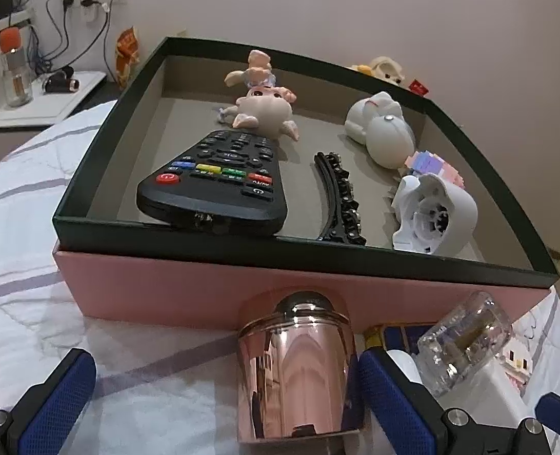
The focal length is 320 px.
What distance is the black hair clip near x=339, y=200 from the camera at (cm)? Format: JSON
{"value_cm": 19.2}
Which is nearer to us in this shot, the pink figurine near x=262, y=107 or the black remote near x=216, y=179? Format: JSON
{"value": "black remote"}
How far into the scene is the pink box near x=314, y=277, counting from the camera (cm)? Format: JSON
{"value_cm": 10.7}
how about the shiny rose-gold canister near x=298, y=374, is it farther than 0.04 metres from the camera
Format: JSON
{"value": true}
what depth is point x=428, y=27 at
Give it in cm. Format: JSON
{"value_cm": 91.3}
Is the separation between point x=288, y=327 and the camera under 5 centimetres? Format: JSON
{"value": false}
